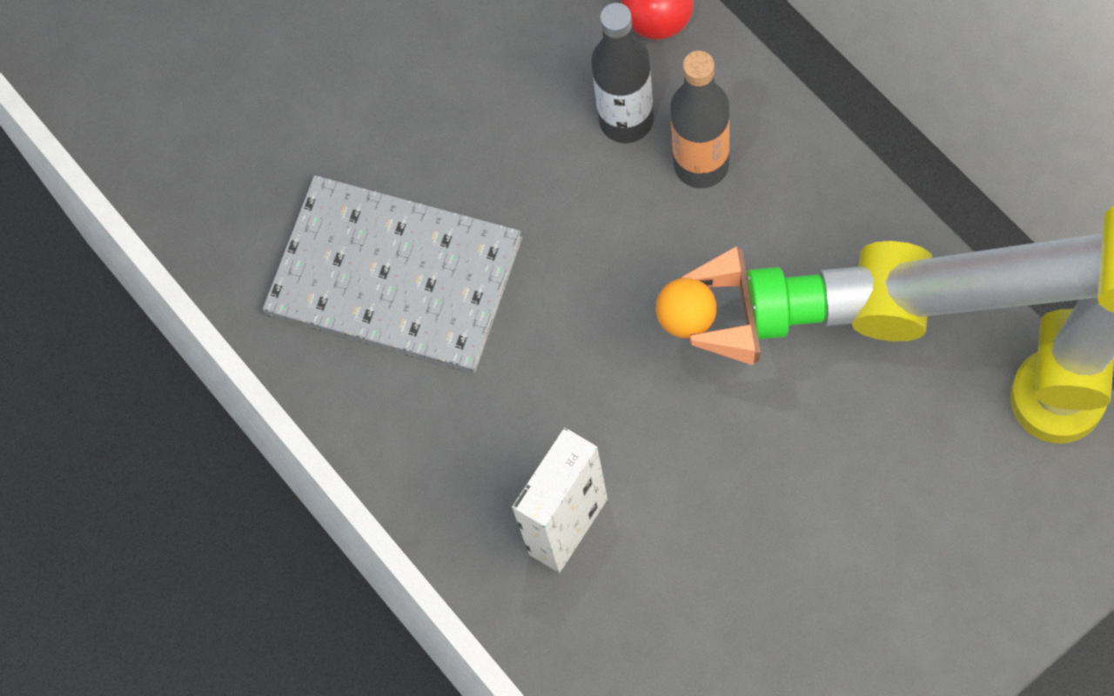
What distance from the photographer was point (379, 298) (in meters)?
2.254

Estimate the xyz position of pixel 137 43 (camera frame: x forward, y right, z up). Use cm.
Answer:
(240.0, -47.3, 34.4)

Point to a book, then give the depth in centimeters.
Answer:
[393, 274], 226.2 centimeters

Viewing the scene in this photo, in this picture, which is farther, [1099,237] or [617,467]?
[617,467]

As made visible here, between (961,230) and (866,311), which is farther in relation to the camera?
(961,230)

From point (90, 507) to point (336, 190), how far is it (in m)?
0.938

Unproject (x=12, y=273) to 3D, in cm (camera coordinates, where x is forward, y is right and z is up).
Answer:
(316.7, -81.0, 11.1)

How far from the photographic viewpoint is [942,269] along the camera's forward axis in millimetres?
2007

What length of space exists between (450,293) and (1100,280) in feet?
2.383

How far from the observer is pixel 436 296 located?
88.58 inches

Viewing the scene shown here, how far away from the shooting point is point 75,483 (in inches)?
120.02

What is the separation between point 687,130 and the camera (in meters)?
2.159

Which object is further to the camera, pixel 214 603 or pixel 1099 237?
pixel 214 603

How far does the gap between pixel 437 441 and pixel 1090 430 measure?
667 millimetres

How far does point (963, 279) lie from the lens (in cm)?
197.5

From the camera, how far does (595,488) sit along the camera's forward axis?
209.9cm

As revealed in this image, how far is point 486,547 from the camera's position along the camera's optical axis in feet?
7.126

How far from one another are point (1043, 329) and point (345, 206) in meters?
0.748
